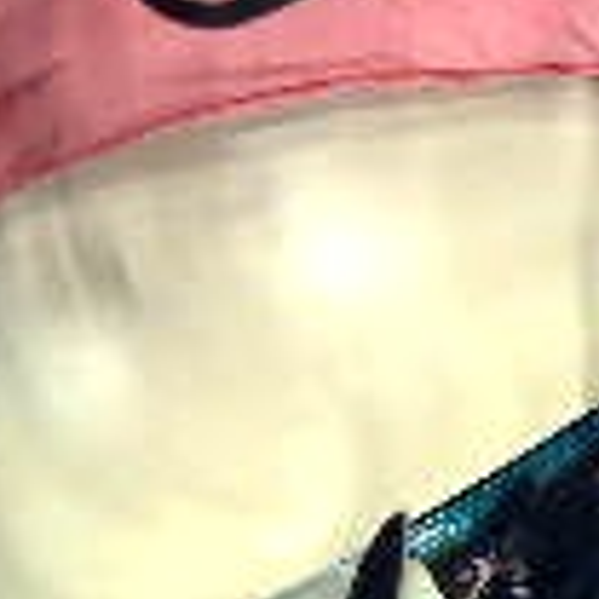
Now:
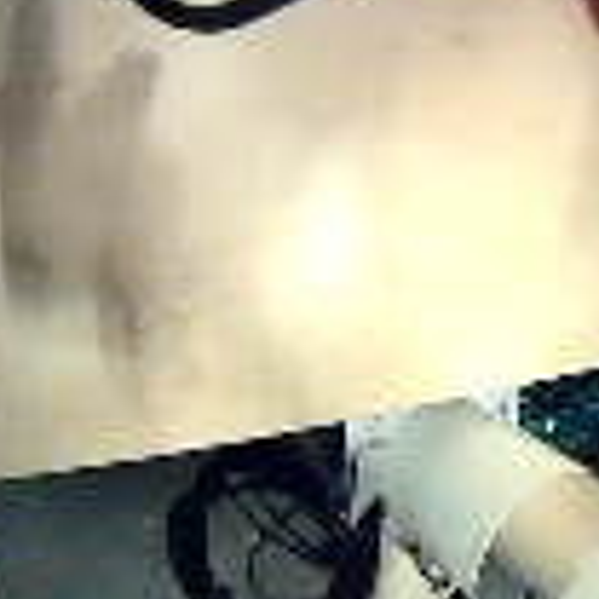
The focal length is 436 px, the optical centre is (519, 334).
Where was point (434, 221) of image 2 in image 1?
[160, 515]
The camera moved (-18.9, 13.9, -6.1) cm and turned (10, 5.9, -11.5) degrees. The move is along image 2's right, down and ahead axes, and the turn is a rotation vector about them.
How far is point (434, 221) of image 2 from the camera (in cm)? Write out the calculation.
In image 1: (160, 515)
Lens distortion: too large to triangulate
Depth: about 20.5 cm
